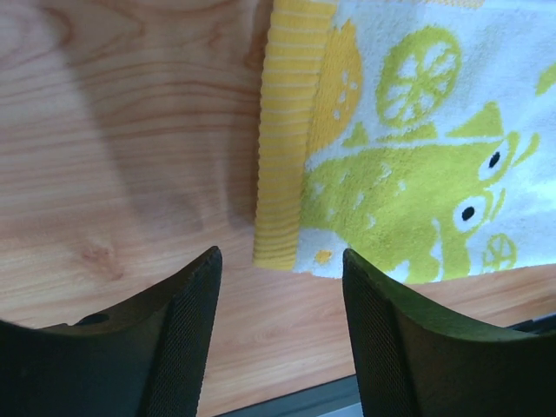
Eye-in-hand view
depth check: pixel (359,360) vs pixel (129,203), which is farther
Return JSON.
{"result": "pixel (129,203)"}

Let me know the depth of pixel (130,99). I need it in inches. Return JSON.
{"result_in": 4}

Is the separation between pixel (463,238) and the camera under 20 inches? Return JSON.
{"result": true}

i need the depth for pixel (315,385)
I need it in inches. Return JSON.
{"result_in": 15}

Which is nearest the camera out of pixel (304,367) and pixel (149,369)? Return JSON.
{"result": "pixel (149,369)"}

